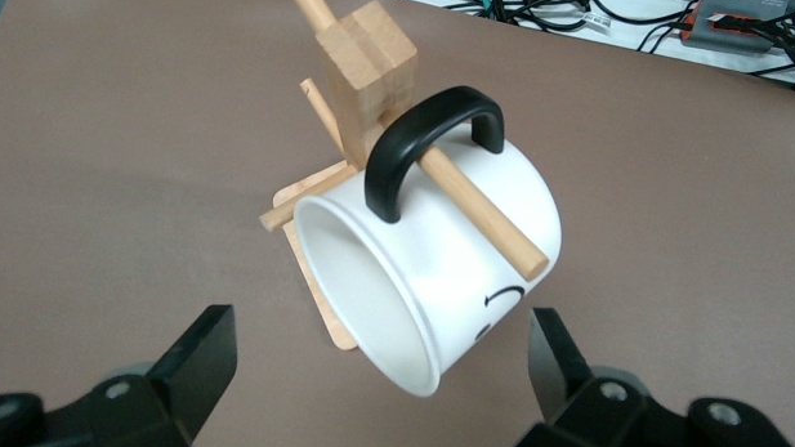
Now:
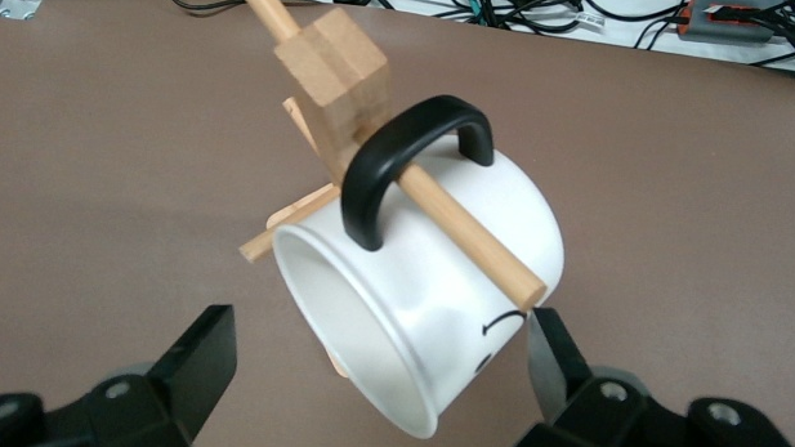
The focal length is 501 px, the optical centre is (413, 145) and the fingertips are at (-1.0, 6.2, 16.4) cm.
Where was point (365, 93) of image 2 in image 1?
[394, 80]
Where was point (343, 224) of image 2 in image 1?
[365, 198]
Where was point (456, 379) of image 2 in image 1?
[459, 343]
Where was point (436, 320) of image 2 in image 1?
[444, 287]
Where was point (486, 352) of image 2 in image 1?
[486, 322]
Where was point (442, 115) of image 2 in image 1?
[461, 104]
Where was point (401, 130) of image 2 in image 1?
[424, 116]
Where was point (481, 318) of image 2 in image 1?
[485, 290]
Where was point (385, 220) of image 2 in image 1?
[404, 197]
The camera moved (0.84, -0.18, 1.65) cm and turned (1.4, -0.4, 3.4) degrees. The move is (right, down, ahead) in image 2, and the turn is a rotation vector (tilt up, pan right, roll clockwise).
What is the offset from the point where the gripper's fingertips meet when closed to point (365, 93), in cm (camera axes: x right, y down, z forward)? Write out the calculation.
Same point in image 1: (394, 80)
Lens distortion: small
Corrected for the turn = (394, 80) rotated by (-1.4, 0.4, -3.4) degrees = (394, 94)
Disparity in x = 394 - 365 = 29 px
Pixels from centre = 394 - 413 = -19 px
Depth = (focal length × move right - pixels from centre × move ahead) / disparity = (501 × 0.84 - (-19) × 1.65) / 29 = (420.84 - (-31.35)) / 29 = 452.19 / 29 = 15.6 cm
Right of the camera = (x - centre x) × depth / focal length = (365 - 413) × 15.6 / 501 = -1.5 cm
Down from the camera = (y - centre y) × depth / focal length = (93 - 145) × 15.6 / 501 = -1.6 cm
From the fingertips = (right, down, depth) - fingertips = (-1.5, -1.6, 15.6) - (-1.0, 6.2, 16.4) = (-0.5, -7.8, -0.8) cm
Between the fingers? no
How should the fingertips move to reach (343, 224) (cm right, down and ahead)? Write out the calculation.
Same point in image 1: (365, 198)
Lens distortion: small
Corrected for the turn = (365, 198) rotated by (-1.4, 0.4, -3.4) degrees = (372, 213)
Disparity in x = 372 - 343 = 29 px
Pixels from centre = 372 - 413 = -41 px
Depth = (focal length × move right - pixels from centre × move ahead) / disparity = (501 × 0.84 - (-41) × 1.65) / 29 = (420.84 - (-67.65)) / 29 = 488.49 / 29 = 16.8 cm
Right of the camera = (x - centre x) × depth / focal length = (343 - 413) × 16.8 / 501 = -2.3 cm
Down from the camera = (y - centre y) × depth / focal length = (224 - 145) × 16.8 / 501 = 2.6 cm
From the fingertips = (right, down, depth) - fingertips = (-2.3, 2.6, 16.8) - (-1.0, 6.2, 16.4) = (-1.3, -3.6, 0.4) cm
Between the fingers? no
